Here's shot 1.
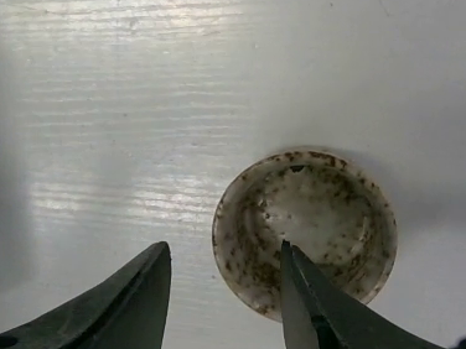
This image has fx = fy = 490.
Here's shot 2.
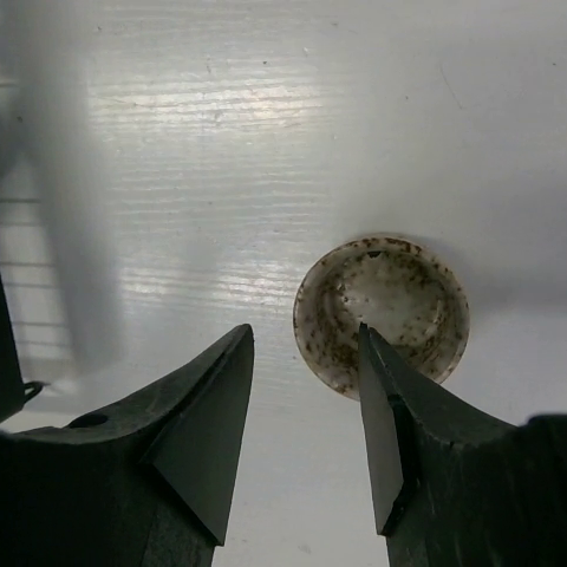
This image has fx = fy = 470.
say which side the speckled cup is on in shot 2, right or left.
Right.
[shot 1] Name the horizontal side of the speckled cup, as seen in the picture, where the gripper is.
Left.
